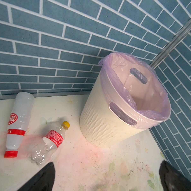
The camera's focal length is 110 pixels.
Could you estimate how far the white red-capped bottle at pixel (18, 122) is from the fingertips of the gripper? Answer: roughly 0.387 m
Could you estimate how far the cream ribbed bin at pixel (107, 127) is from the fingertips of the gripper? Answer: roughly 0.255 m
